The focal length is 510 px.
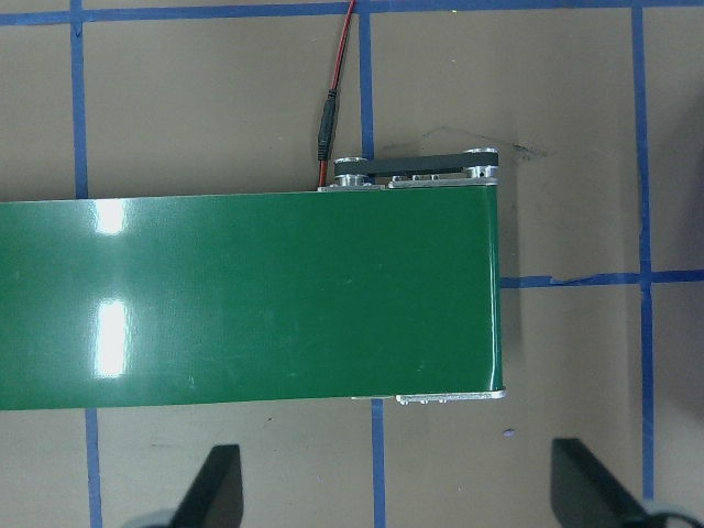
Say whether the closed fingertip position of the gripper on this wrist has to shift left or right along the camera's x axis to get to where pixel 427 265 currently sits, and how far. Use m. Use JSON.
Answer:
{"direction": "right", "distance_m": 0.039}

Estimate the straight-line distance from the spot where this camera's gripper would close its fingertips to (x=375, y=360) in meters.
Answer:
0.213

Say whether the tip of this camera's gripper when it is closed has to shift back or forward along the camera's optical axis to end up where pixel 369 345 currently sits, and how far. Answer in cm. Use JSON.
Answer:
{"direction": "forward", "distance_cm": 21.3}

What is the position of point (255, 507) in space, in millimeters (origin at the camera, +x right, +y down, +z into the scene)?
(-89, 213, 438)

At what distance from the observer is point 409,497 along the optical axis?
0.442 metres

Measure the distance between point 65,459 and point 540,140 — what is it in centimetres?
49.1

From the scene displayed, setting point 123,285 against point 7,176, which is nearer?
point 123,285

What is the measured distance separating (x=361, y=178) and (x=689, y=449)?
0.375 meters

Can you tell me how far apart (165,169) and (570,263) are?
13.97 inches

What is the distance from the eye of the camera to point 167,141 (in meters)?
0.427

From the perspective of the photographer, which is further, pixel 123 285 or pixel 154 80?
pixel 154 80

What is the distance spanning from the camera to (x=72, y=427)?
0.433 meters

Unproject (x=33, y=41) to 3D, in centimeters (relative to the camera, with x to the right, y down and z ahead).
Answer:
(-27.2, -18.4, 42.2)

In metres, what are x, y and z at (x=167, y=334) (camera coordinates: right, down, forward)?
(-0.138, 0.054, 0.369)

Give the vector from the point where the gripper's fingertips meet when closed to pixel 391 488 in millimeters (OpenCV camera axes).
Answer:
(17, 138, 282)

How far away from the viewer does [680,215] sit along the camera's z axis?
0.441 m

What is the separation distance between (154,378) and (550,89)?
39.5 cm

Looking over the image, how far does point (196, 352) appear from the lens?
369 mm

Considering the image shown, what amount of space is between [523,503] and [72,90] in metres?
0.524

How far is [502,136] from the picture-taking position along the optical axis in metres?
0.435

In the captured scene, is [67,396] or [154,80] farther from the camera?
[154,80]

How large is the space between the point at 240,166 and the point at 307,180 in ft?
0.189

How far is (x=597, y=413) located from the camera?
1.458 ft

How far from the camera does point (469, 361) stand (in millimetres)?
374

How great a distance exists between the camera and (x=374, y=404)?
438 mm
